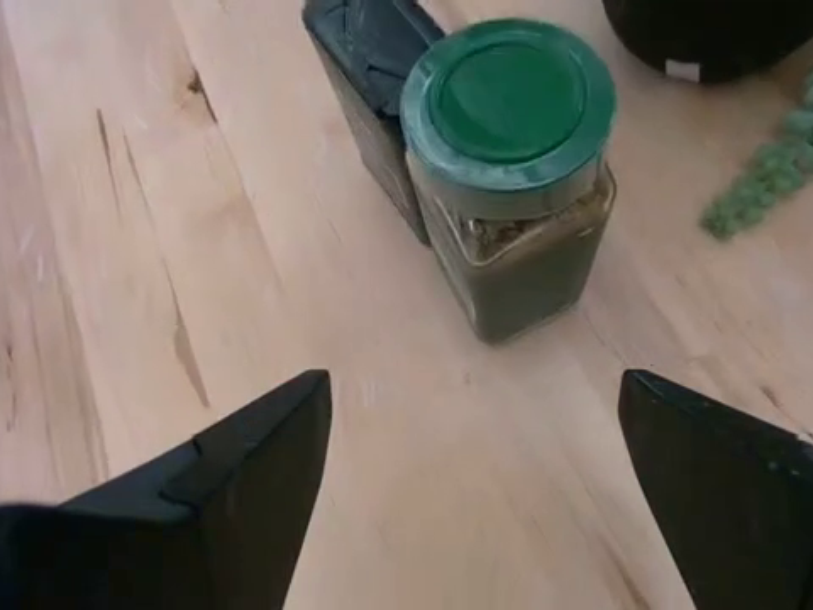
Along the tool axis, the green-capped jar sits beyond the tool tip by 2.4 centimetres.
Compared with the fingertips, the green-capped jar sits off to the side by 0.5 centimetres to the right.
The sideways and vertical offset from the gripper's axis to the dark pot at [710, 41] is 8.7 centimetres to the right and 7.4 centimetres up.
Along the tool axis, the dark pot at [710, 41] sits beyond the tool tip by 11.5 centimetres.
